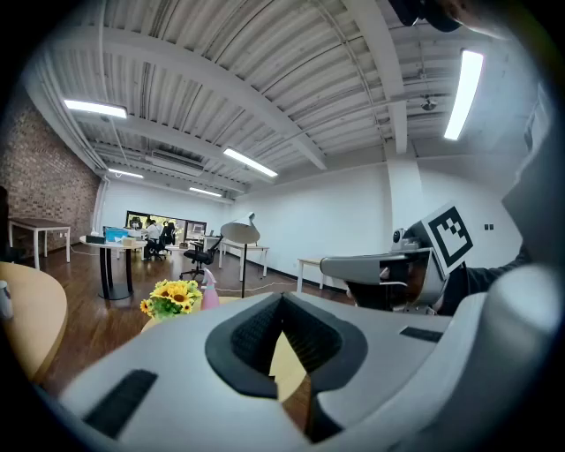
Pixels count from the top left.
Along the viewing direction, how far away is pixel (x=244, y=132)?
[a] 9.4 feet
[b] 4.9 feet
[a] 9.4 feet

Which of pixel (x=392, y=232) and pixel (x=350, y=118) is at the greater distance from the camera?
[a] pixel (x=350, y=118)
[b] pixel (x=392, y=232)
[b] pixel (x=392, y=232)

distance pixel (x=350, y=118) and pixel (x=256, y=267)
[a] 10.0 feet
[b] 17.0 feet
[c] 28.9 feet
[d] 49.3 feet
[b] 17.0 feet

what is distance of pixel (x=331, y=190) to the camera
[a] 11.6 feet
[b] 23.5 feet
[a] 11.6 feet

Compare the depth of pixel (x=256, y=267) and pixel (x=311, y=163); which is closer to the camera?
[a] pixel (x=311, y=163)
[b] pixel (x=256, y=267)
[a] pixel (x=311, y=163)

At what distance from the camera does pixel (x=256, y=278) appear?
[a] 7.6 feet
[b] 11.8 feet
[b] 11.8 feet

